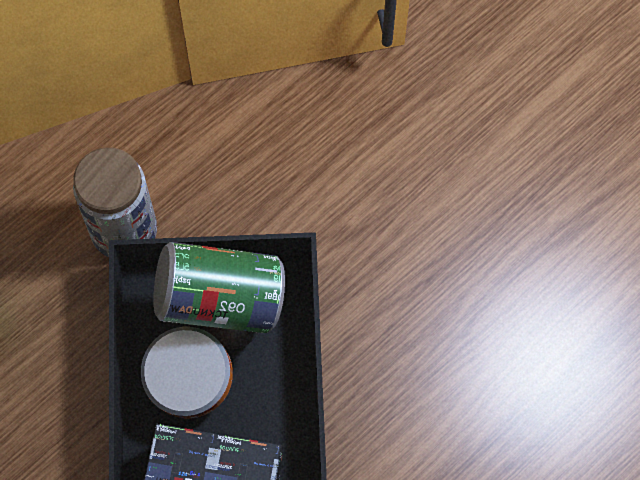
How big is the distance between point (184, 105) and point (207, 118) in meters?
0.03

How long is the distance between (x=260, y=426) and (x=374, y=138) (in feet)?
1.07

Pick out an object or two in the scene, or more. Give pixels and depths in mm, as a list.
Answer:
- jar [113,198]: 1510 mm

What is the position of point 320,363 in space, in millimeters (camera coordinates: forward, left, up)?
(1532, 0, -116)

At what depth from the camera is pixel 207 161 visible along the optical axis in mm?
1680

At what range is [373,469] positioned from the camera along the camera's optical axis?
1575 millimetres

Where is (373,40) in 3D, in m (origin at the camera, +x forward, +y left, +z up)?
(1.695, -0.056, 0.208)

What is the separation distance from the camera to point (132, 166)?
1521 millimetres

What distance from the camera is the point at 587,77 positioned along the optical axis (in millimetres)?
1712

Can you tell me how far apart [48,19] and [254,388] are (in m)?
0.41

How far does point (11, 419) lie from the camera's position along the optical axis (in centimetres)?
159.0

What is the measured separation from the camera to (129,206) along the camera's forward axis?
1.52m

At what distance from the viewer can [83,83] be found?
162.8 cm

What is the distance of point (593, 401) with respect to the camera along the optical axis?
1.60 m

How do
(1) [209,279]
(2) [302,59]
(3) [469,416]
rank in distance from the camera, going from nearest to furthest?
(1) [209,279] → (3) [469,416] → (2) [302,59]

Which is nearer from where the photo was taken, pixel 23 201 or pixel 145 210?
pixel 145 210

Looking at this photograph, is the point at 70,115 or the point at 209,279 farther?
the point at 70,115

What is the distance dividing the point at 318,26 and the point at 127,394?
414mm
